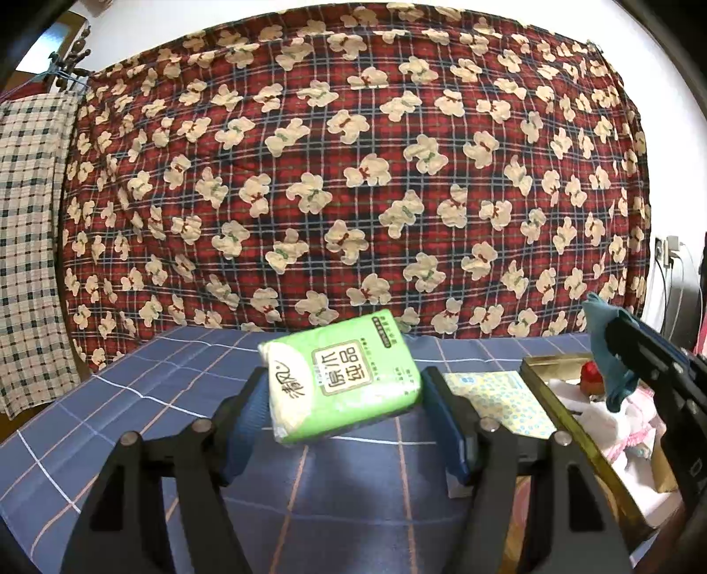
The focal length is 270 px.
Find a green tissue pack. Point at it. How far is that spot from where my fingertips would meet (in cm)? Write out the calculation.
Where the fingertips would meet: at (345, 372), depth ≈ 13.1 cm
Green tissue pack: at (337, 377), depth ≈ 11.1 cm
Forward = object depth - fingertip depth = 11.1 - 13.1 = -2.0 cm
Right of the fingertips ≈ -0.3 cm
Down from the fingertips ≈ -0.3 cm
Straight-line distance = √(forward² + right² + down²) = √((-2.0)² + (-0.3)² + (-0.3)²) = 2.0 cm
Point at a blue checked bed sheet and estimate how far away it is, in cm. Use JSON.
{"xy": [359, 501], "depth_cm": 16.6}
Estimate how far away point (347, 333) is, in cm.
12.4
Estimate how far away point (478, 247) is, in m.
0.444
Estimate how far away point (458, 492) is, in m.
0.158
